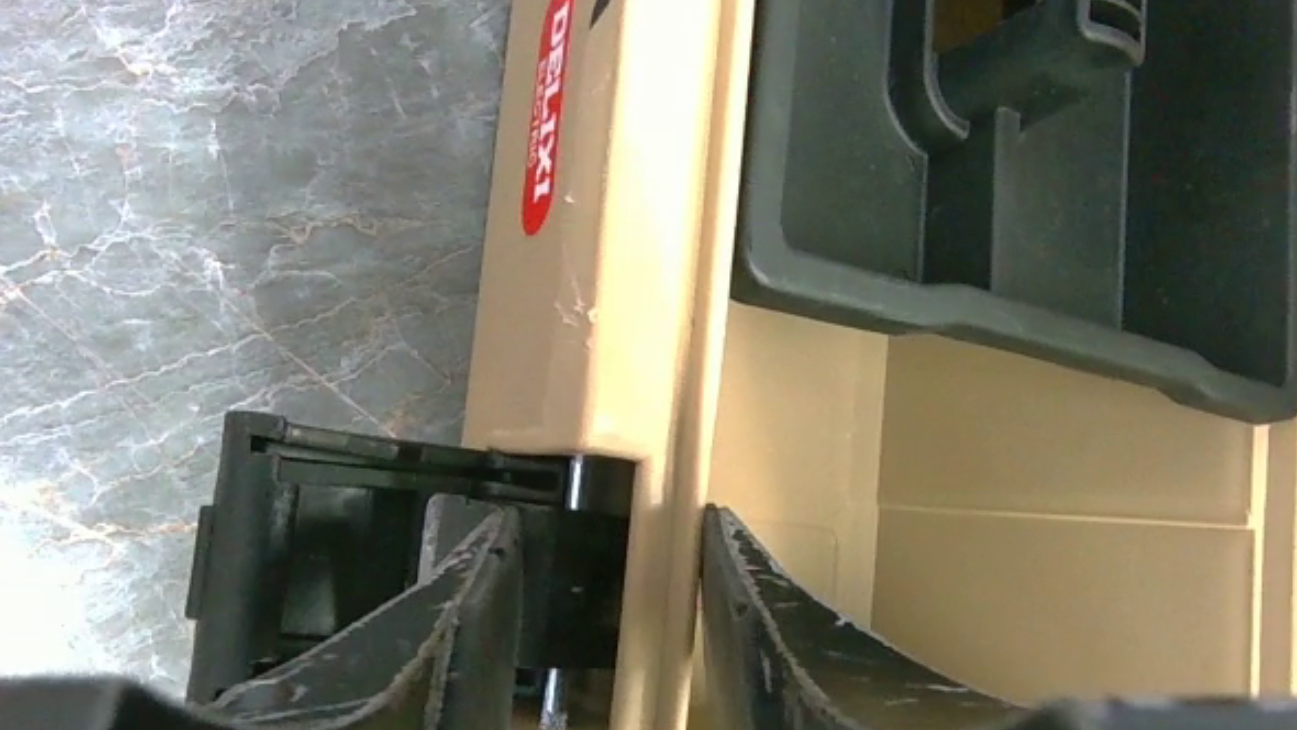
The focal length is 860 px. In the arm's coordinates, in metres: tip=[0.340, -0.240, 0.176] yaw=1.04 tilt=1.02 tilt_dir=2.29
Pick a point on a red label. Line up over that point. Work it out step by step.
Red label: pixel (550, 117)
Where the gripper would land: (608, 536)
Error right in the image ~ -0.001 m
Error up in the image ~ 0.084 m
Image right, in the arm's axes = (cos(yaw), sin(yaw)) = (cos(1.04), sin(1.04)) = (0.506, 0.862)
Image up, in the arm's axes = (-sin(yaw), cos(yaw)) = (-0.862, 0.506)
Move = error right * image right + error up * image up = -0.001 * (0.506, 0.862) + 0.084 * (-0.862, 0.506) = (-0.073, 0.042) m
Goal = tip + move = (0.340, -0.240) + (-0.073, 0.042) = (0.267, -0.198) m
Length of the move = sqrt((-0.073)**2 + 0.042**2) = 0.084 m
Lined up before moving (within 0.02 m)? 0.084 >= 0.02, so no
